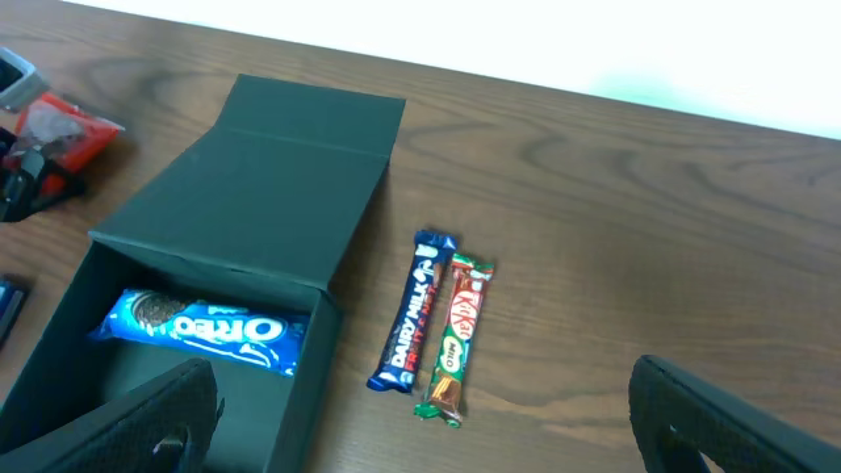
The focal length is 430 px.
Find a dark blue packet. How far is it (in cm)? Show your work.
Position in the image: (396, 373)
Endpoints: (388, 389), (439, 234)
Span in pixels = sqrt((439 - 388)^2 + (389 - 234)^2) = 163 px
True span: about 14.2 cm
Depth = focal length * true span / span in pixels = 430 * 14.2 / 163 = 37.5 cm
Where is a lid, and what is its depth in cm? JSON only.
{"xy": [252, 205], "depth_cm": 37.3}
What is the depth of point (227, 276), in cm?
34.0
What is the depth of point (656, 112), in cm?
46.4
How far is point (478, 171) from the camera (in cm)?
44.2
